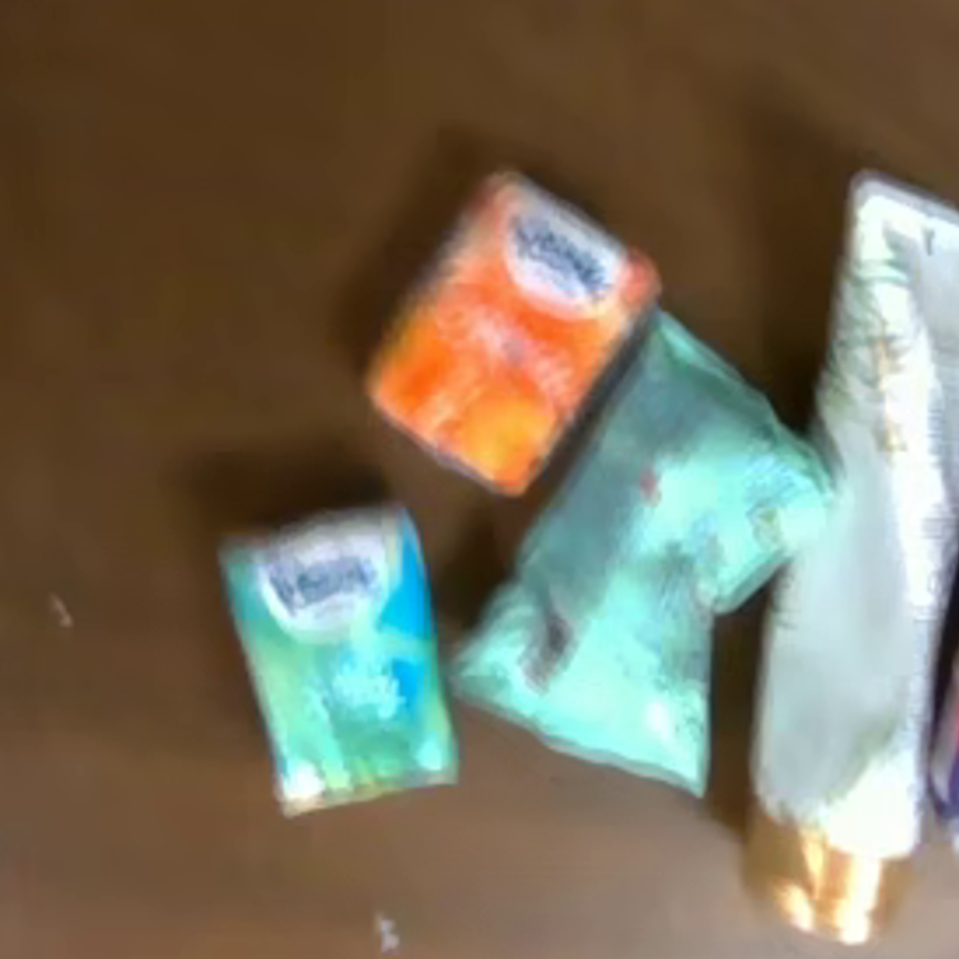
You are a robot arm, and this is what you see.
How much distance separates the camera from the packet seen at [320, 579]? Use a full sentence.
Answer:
The estimated depth of the packet seen at [320, 579] from the camera is 31.2 cm.
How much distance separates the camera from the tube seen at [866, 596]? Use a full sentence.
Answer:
The estimated depth of the tube seen at [866, 596] from the camera is 32.7 cm.
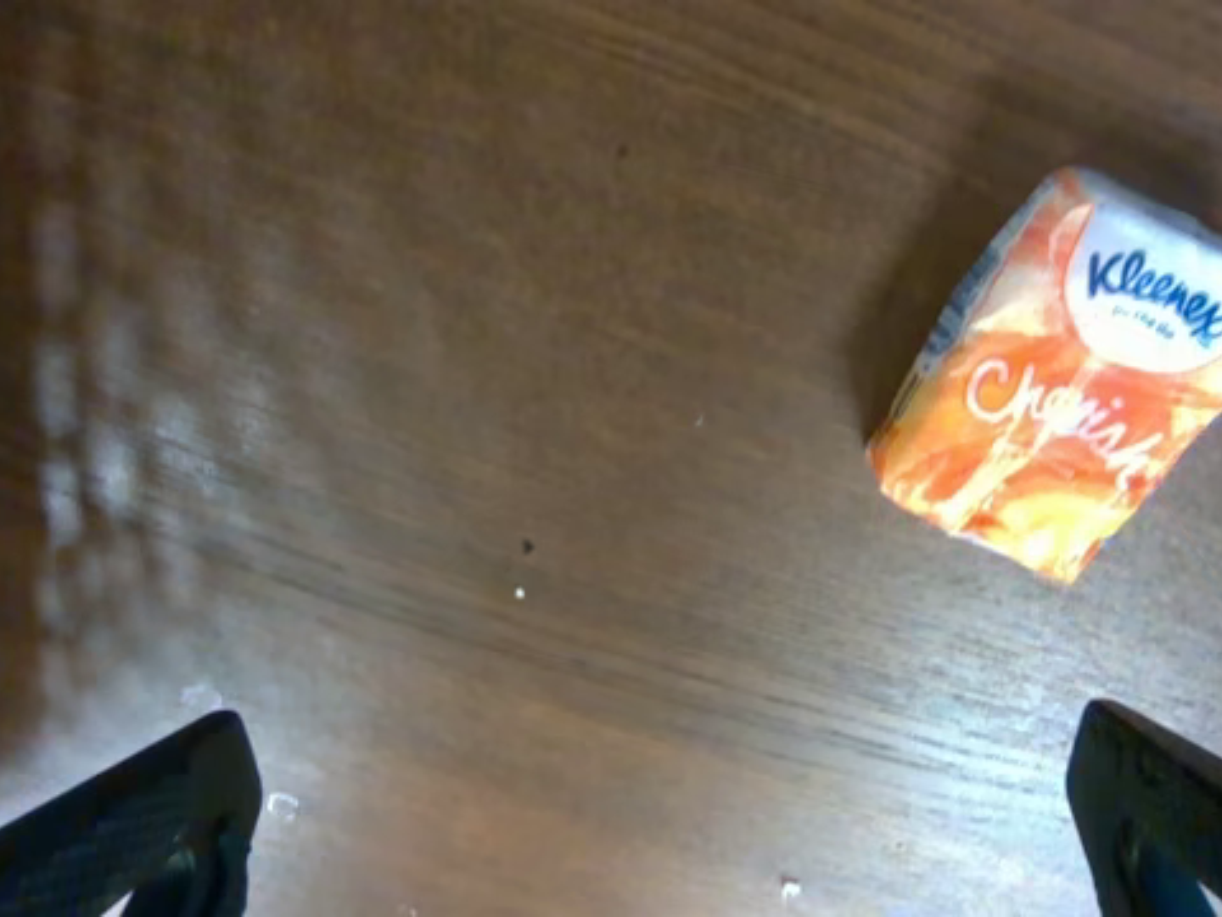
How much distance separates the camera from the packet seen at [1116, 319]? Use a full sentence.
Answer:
The estimated depth of the packet seen at [1116, 319] from the camera is 15.9 cm.
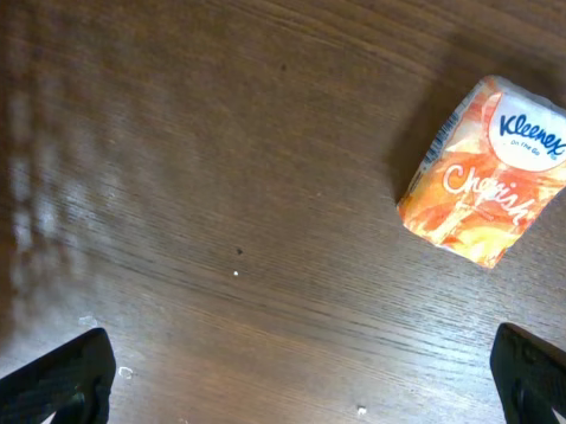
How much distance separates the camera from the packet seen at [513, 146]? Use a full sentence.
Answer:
The estimated depth of the packet seen at [513, 146] from the camera is 15.8 cm.
